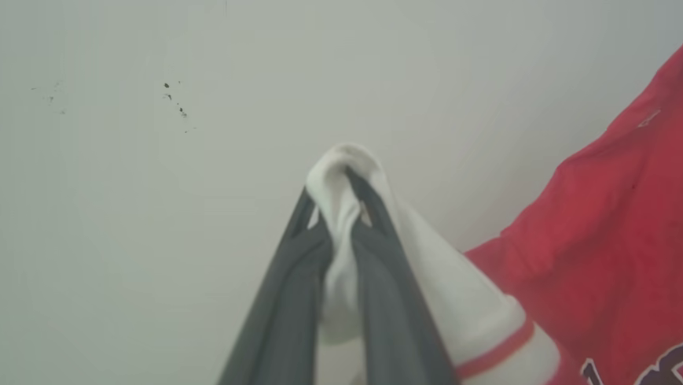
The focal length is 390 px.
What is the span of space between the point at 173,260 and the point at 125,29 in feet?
0.792

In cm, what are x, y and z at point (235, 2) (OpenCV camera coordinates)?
(-11.4, -20.5, 39.7)

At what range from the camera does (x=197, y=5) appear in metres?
0.390

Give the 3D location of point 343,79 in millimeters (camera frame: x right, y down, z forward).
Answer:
(3, -129, 427)

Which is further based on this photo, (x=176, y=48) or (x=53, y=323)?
(x=176, y=48)

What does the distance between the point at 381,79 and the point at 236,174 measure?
0.197m

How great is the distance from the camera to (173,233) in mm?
405

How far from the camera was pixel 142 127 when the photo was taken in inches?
15.49

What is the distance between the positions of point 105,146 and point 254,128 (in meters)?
0.147

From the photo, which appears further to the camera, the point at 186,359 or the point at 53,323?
the point at 186,359

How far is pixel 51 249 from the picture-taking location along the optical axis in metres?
0.351

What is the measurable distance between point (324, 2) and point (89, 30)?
9.58 inches

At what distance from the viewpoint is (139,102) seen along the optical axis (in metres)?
0.391

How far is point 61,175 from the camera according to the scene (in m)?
0.378

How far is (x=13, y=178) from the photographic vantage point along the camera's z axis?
0.369 m

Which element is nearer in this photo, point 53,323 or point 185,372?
point 53,323

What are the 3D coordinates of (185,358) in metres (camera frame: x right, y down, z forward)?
(-0.153, 0.162, 0.397)

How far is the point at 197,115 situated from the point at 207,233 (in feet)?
0.411

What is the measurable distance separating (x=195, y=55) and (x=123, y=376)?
1.053 feet

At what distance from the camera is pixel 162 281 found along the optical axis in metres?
0.396

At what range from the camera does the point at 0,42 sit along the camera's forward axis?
1.173 feet
